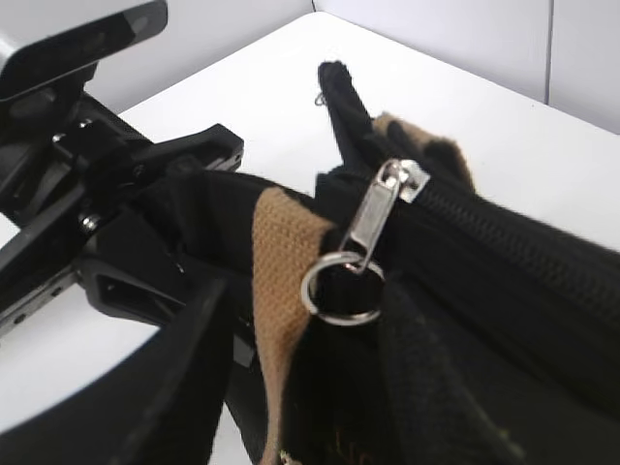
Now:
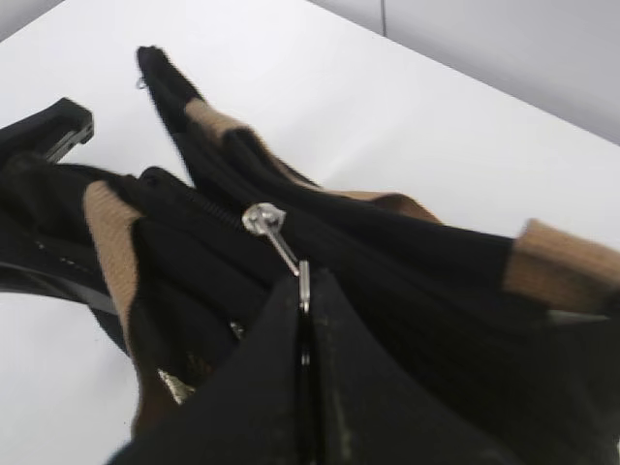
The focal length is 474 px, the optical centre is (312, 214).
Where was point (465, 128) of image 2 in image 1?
out of view
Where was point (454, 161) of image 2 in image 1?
out of view
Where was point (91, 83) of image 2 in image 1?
[236, 129]
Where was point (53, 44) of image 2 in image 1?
[208, 92]
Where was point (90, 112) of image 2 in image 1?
[242, 140]
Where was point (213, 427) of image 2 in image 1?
on the gripper
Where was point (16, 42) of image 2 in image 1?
[176, 88]
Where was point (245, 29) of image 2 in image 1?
[396, 88]
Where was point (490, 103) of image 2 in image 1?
out of view
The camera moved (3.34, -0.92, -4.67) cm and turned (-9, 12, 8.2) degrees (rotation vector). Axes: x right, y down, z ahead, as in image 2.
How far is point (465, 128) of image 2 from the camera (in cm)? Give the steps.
Match in image 1: out of view, so can't triangulate
Depth by eye ≈ 40.3 cm
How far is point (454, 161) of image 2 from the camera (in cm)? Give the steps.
Match in image 1: out of view, so can't triangulate
Depth by eye ≈ 38.9 cm
